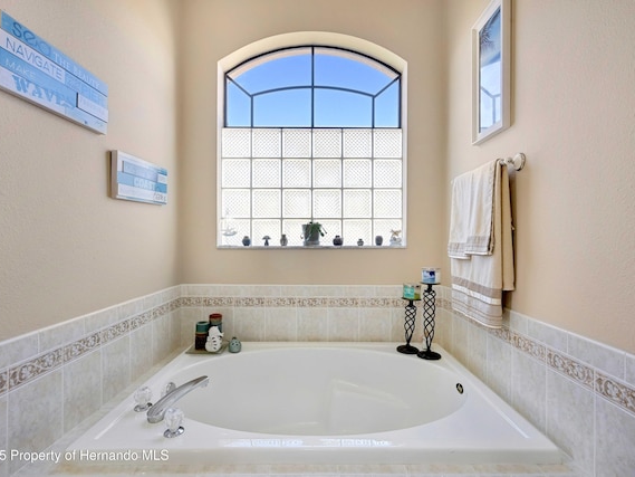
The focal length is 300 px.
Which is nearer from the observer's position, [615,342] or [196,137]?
[615,342]

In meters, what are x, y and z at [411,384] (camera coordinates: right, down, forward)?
(0.54, 0.84, 1.73)

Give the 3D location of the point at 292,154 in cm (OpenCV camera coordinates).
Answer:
(-18, -63, 228)

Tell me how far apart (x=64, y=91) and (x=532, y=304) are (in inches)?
75.1

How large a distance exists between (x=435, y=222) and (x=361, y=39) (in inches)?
54.2

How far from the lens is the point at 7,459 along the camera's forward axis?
91 cm

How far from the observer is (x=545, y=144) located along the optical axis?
1087mm

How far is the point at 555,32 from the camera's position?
1.04 meters

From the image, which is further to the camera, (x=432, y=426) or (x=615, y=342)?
(x=432, y=426)

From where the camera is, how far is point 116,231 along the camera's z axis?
1.42 meters

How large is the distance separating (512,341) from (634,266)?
62 centimetres

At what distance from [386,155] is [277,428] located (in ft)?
6.39

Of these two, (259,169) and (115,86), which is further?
(259,169)

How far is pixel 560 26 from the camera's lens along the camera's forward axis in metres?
1.01

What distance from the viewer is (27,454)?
0.97 metres

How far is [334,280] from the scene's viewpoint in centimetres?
205

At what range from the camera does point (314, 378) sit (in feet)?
6.16

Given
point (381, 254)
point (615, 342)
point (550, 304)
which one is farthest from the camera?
point (381, 254)

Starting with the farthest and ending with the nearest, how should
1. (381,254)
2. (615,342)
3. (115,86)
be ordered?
(381,254)
(115,86)
(615,342)

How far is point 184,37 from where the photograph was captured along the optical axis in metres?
2.07

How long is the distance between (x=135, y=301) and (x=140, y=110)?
3.27ft

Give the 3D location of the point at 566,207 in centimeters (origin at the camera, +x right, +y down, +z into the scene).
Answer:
(83, -10, 99)

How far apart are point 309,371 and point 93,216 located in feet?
4.65
